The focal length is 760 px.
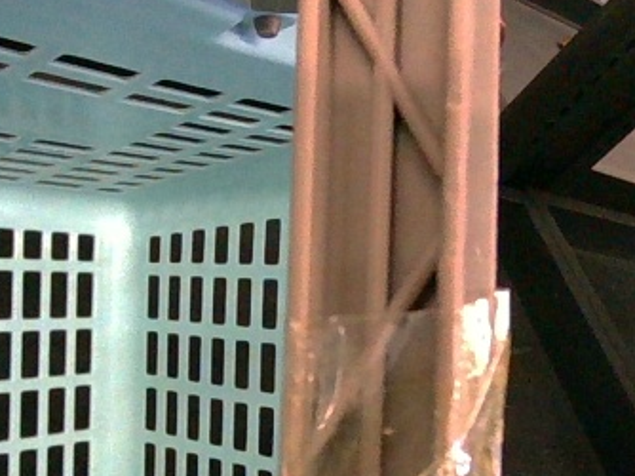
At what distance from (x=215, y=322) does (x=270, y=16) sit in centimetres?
18.3

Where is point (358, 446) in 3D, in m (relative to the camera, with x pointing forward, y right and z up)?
(0.069, 0.004, -0.019)

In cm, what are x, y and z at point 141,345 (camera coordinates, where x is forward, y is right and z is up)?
(34.7, -8.1, -5.0)

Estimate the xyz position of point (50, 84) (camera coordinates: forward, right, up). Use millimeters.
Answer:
(193, -68, 39)

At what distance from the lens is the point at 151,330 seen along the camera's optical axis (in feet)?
1.129

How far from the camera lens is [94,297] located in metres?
0.346

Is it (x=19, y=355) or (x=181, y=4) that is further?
(x=19, y=355)

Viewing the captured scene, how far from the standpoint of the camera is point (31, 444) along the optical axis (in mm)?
321

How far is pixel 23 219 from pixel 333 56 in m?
0.294

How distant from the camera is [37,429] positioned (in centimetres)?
32.4

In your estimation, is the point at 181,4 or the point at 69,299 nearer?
the point at 181,4

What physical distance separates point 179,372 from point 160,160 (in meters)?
0.099

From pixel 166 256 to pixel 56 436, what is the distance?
9.4 cm

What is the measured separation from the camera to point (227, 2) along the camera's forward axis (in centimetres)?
15.5

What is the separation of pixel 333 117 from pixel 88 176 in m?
0.265

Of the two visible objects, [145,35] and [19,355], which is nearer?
[145,35]

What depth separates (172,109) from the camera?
0.209 meters

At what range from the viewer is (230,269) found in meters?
0.309

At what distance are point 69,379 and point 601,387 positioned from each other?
679 millimetres

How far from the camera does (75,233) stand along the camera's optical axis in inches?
13.54

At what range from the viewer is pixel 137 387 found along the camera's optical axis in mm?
346
